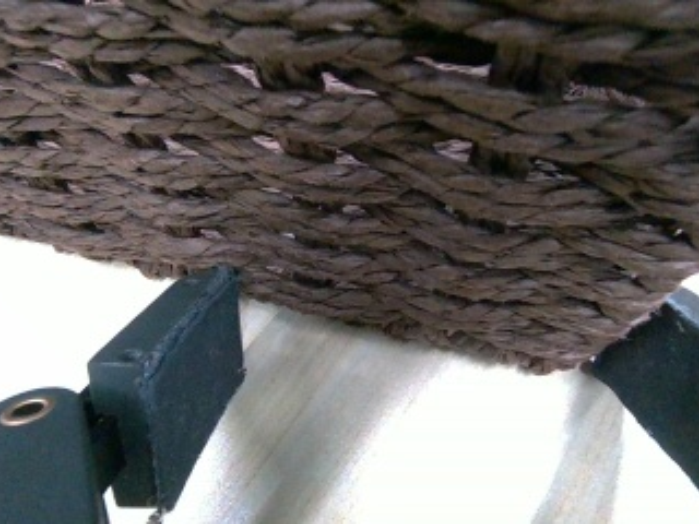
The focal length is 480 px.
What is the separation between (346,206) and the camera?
7.1 centimetres

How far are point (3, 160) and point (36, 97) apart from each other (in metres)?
0.021

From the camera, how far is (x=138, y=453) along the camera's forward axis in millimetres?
63

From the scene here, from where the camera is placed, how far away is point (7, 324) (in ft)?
0.378

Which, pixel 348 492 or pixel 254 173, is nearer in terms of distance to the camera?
pixel 254 173

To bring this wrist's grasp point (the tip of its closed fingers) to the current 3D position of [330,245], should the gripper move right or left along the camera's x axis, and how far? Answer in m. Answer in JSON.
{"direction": "left", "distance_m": 0.019}

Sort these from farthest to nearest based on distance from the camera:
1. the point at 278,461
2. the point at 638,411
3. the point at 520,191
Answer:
the point at 278,461 → the point at 638,411 → the point at 520,191

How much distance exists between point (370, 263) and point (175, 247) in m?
0.038

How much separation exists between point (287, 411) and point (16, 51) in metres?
0.076

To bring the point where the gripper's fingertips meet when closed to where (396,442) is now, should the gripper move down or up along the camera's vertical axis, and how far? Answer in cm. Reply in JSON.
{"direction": "down", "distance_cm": 2.9}

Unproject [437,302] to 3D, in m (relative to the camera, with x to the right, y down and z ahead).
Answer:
(0.015, 0.007, 0.079)

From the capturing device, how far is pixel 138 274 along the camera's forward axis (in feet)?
0.353

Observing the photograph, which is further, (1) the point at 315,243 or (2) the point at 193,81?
(1) the point at 315,243

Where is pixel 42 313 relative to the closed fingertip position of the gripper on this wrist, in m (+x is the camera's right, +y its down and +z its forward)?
(-0.089, 0.005, 0.003)

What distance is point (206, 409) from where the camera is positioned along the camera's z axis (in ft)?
0.256

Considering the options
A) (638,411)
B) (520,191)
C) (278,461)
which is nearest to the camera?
(520,191)

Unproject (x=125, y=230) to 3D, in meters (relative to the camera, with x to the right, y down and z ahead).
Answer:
(-0.041, -0.006, 0.090)

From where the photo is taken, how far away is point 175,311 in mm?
74

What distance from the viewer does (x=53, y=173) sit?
81 mm

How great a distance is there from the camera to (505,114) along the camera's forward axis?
4.7 cm

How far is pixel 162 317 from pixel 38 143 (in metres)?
0.036

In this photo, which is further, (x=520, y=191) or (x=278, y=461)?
(x=278, y=461)

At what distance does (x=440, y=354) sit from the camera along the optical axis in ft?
0.344

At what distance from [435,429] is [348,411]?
0.019m

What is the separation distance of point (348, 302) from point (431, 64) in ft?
0.161

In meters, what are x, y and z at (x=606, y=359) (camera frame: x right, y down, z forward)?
(0.048, 0.018, 0.085)

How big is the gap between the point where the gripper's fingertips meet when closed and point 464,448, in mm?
36
